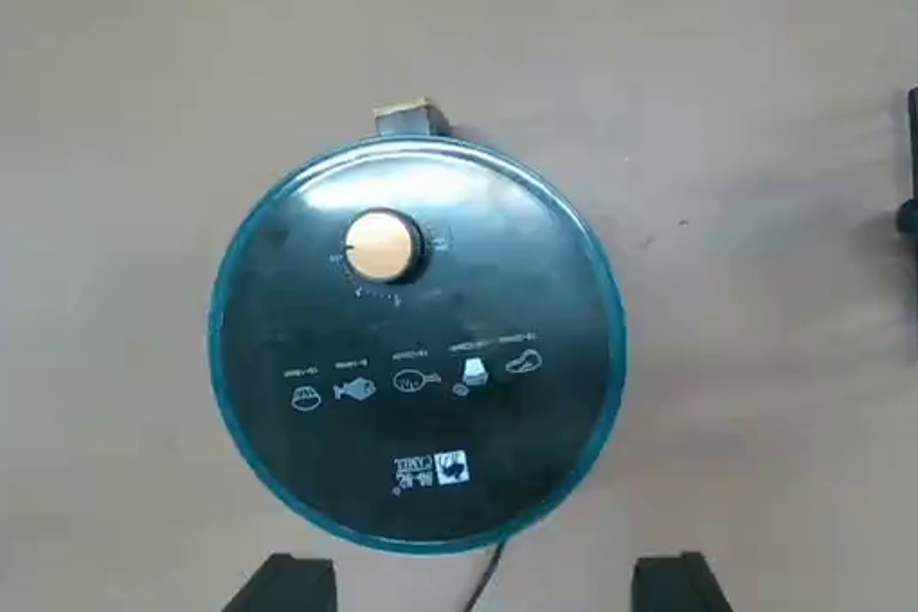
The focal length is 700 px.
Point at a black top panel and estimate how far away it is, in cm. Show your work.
Location: (422, 432)
Edges: (266, 193), (568, 495)
Size in the image = sqrt((568 - 266)**2 + (495 - 193)**2) = 427 px
Actual size ~ 20.9 cm
Distance = focal length * actual size / size in the image = 700 * 20.9 / 427 = 34.3 cm
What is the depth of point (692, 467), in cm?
61.0
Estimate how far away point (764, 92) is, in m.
0.564
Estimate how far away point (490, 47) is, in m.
0.571
